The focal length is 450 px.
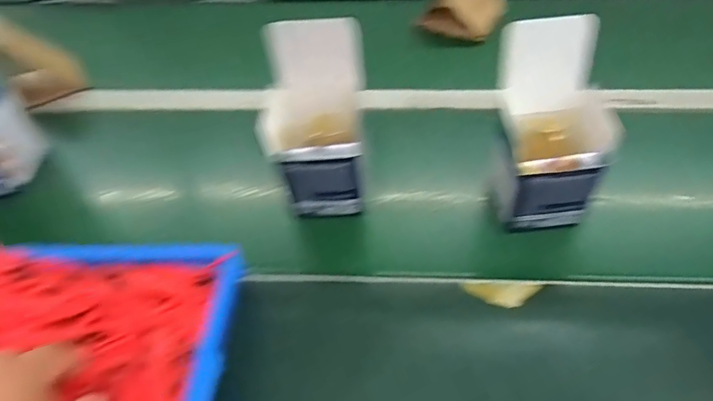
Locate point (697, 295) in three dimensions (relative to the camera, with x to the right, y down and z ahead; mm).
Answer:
(309, 86, 392)

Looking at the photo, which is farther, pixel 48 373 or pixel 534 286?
pixel 534 286

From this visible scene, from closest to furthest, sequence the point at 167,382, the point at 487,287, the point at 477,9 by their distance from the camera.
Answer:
the point at 167,382, the point at 487,287, the point at 477,9

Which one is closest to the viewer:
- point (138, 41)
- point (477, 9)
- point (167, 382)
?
point (167, 382)

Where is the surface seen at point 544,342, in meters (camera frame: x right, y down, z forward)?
(0.174, 0.130, 0.410)

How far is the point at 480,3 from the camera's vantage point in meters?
0.663

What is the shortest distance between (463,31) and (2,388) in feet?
2.075

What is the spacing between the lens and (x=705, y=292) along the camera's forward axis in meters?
0.391

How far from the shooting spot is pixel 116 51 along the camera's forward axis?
2.711 ft

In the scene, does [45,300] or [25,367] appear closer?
[25,367]

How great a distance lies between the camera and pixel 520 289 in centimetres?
41.4

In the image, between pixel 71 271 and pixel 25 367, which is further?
pixel 71 271

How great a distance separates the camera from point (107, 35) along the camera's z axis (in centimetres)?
82.8

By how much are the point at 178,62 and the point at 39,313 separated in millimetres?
584

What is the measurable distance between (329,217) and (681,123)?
564mm

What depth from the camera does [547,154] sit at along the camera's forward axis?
1.420 ft

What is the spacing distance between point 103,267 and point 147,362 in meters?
0.103

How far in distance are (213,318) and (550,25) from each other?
0.386 m

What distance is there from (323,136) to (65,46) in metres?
0.598

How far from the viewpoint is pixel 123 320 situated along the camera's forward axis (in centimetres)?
40.1

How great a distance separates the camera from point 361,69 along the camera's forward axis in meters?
0.449

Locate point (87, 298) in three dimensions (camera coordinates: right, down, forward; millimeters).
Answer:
(-228, 83, 410)

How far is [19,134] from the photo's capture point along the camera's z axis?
567mm
